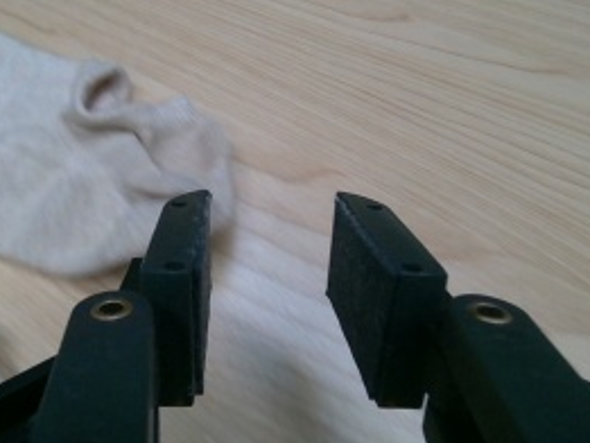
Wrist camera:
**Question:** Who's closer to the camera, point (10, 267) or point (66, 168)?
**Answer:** point (10, 267)

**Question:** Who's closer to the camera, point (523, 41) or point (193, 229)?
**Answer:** point (193, 229)

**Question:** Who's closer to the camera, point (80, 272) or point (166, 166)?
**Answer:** point (80, 272)

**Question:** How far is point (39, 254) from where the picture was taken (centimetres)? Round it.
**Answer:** about 14 cm

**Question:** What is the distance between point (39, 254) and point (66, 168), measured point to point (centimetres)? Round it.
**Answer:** about 3 cm

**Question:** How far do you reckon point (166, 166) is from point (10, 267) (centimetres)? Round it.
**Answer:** about 6 cm

